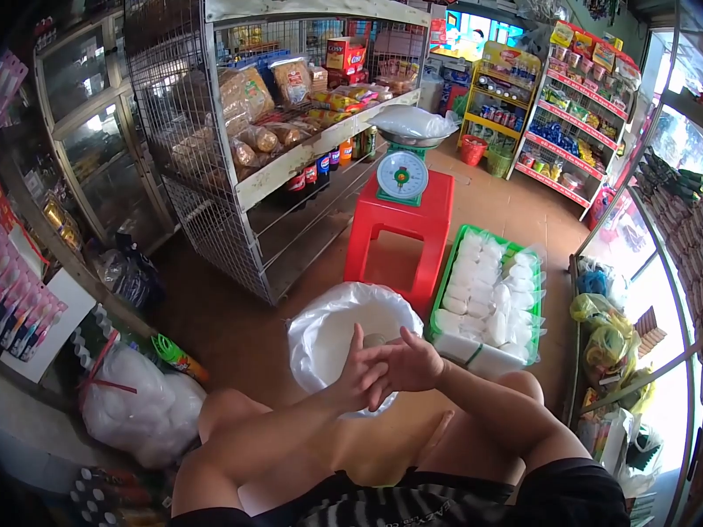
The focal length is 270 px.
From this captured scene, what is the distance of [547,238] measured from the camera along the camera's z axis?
1.426m

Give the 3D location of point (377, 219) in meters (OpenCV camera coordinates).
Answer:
(0.077, -0.132, 0.801)

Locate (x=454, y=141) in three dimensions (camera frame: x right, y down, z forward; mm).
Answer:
(866, -1043, 2032)

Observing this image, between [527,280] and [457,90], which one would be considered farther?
[457,90]

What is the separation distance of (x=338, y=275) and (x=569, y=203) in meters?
2.076

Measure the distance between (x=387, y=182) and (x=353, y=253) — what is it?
0.953 feet

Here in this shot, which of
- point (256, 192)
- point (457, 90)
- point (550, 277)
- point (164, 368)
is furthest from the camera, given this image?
point (457, 90)

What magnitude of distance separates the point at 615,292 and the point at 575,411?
0.685 metres

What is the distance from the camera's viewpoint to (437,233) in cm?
76.4

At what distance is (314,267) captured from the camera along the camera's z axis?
1110 millimetres

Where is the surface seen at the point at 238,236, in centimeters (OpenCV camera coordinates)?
(-30.5, -7.3, 68.2)

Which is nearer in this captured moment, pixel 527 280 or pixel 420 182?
pixel 420 182

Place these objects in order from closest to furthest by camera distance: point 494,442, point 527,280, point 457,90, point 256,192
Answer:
point 494,442
point 256,192
point 527,280
point 457,90

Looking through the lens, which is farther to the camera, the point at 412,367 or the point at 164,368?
the point at 164,368

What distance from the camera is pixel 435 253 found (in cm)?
81.2

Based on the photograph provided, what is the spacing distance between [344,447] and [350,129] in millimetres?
1050

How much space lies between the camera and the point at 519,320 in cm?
82.5

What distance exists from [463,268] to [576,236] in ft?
4.328

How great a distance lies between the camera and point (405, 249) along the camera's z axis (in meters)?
1.204

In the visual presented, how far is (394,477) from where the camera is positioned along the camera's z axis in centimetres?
66.8

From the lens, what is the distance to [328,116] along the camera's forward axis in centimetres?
83.7

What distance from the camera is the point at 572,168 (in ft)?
5.170

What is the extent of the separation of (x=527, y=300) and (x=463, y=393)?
732 mm
